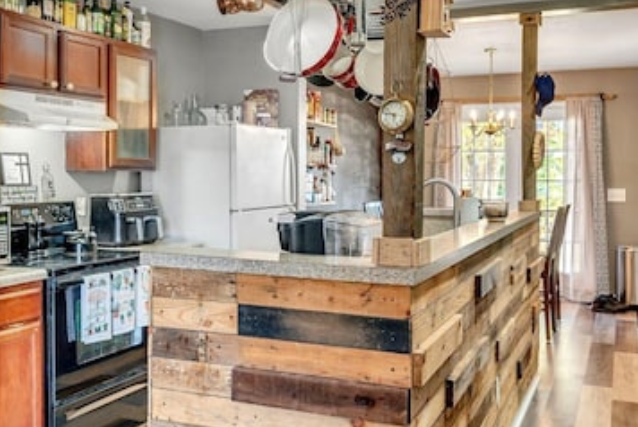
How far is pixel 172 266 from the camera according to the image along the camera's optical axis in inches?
81.0

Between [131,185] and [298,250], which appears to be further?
[131,185]

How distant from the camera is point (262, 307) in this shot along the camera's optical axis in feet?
6.46

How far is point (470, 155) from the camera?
316 inches

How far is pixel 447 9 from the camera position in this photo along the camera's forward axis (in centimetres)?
182

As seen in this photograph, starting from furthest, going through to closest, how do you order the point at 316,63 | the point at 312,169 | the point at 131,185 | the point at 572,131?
1. the point at 572,131
2. the point at 312,169
3. the point at 131,185
4. the point at 316,63

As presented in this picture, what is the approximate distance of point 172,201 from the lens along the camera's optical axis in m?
4.62

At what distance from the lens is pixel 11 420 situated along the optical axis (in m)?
3.07

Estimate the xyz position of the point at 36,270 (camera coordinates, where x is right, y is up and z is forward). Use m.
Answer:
(-1.29, -0.26, 3.19)

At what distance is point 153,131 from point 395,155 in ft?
9.88

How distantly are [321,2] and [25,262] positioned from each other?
6.50ft

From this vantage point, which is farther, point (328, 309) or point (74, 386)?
point (74, 386)

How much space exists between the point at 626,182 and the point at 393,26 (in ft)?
20.5

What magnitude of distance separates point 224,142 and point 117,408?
1714 millimetres

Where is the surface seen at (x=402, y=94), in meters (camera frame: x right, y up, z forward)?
(0.22, 0.32, 1.83)

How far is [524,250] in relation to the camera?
13.4 ft

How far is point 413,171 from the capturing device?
6.11ft

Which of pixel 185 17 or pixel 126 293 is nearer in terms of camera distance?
pixel 126 293

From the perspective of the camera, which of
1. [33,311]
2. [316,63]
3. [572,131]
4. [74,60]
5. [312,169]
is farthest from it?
[572,131]

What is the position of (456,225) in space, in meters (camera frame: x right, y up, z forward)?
(0.60, -0.05, 3.03)

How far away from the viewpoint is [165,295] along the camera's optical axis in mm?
2106

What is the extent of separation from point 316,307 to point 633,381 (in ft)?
11.4

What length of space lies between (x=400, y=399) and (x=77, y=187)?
310cm
